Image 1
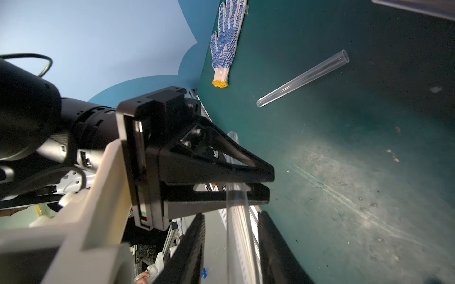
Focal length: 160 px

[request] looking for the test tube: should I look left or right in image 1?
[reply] Right
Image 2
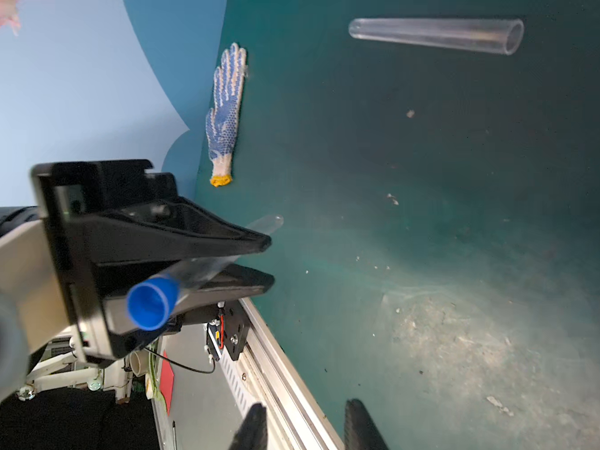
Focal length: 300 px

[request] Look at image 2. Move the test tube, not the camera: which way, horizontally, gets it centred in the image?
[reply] Left
